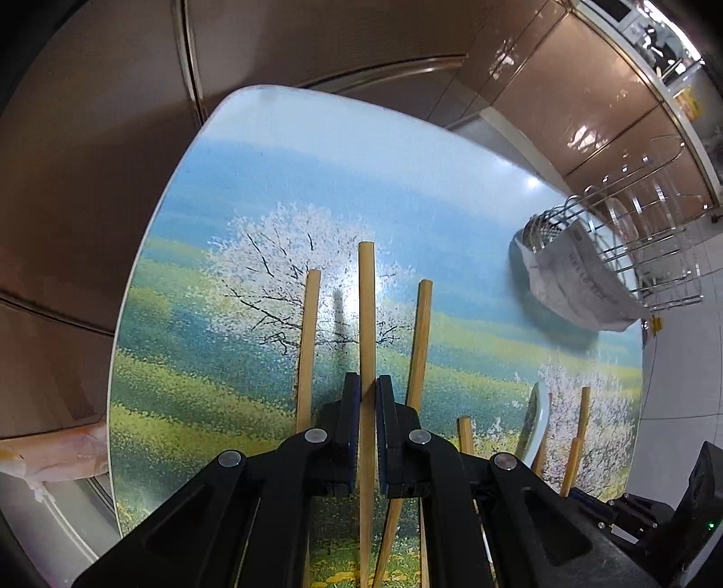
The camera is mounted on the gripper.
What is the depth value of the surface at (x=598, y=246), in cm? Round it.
13cm, roughly.
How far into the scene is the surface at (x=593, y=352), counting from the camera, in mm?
I'd estimate 220mm.
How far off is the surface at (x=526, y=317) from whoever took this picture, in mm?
Close to 201mm.
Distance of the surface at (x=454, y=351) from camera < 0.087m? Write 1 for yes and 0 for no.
0
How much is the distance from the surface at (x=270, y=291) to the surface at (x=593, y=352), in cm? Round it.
About 31cm apart.
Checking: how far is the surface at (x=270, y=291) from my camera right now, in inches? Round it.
Approximately 6in.
